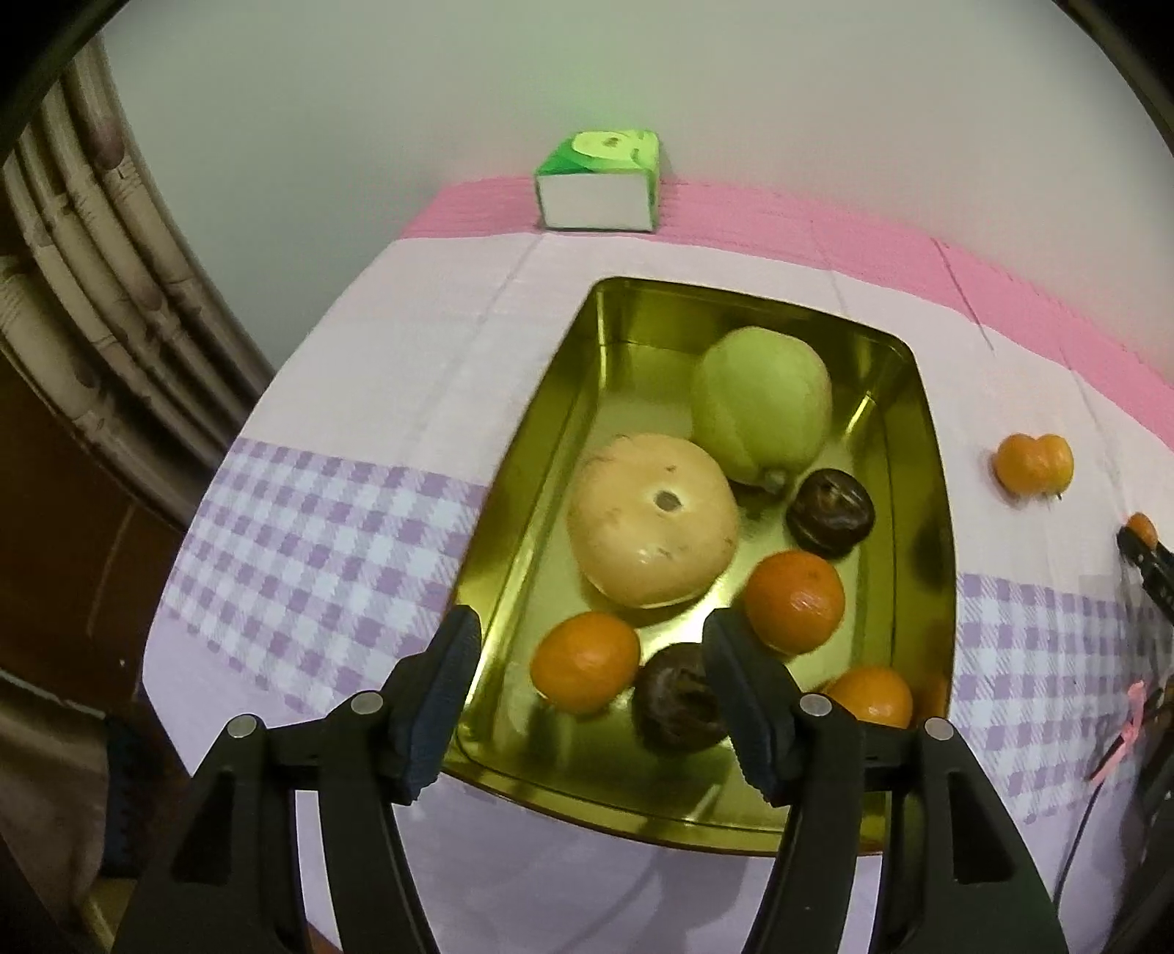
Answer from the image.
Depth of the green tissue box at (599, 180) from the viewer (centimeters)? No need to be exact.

29 cm.

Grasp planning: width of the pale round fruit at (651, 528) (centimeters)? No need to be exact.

6 cm.

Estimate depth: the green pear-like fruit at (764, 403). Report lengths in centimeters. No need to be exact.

16 cm.

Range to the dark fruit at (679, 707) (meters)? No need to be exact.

0.14 m.

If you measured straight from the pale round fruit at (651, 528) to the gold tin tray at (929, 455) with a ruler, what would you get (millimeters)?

134 mm.

